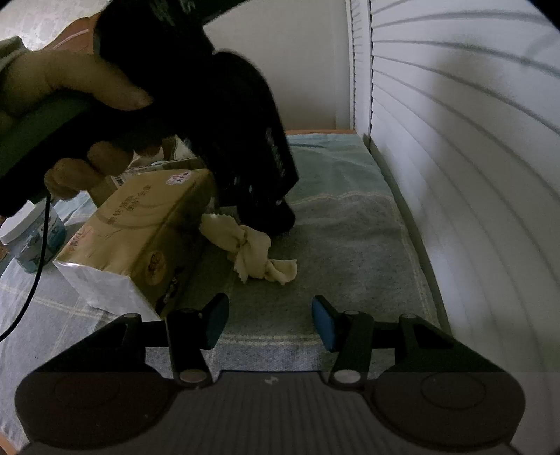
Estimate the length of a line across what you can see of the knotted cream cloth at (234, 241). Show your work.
True size ≈ 8.4 cm
Edge pixels: (203, 214), (284, 284)
Apparent size = √((284 − 203)² + (284 − 214)²) = 107 px
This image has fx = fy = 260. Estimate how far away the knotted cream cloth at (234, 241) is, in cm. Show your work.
Depth = focal length × true size ÷ apparent size = 260 × 8.4 ÷ 107 = 20.4 cm
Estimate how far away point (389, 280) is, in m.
0.180
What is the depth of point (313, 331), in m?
0.159
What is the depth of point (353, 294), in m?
0.177
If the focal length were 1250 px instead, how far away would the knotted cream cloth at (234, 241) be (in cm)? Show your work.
Depth = focal length × true size ÷ apparent size = 1250 × 8.4 ÷ 107 = 98.1 cm
